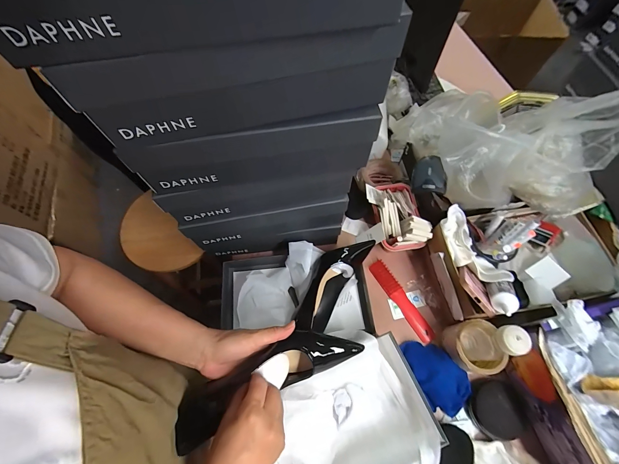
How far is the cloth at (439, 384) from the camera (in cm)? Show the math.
Opposite edges: (414, 340), (454, 417)
True size parallel to the image plane: about 16.0 cm
Size in pixels = sqrt((454 - 414)^2 + (417 - 340)^2) = 87 px
Focal length: about 280 px
Distance = focal length * true size / size in pixels = 280 * 16.0 / 87 = 51.5 cm
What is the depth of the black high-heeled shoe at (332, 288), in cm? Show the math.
Opposite edges: (370, 240), (370, 333)
True size parallel to the image plane: about 19.7 cm
Size in pixels = 333 - 240 = 93 px
Distance = focal length * true size / size in pixels = 280 * 19.7 / 93 = 59.3 cm
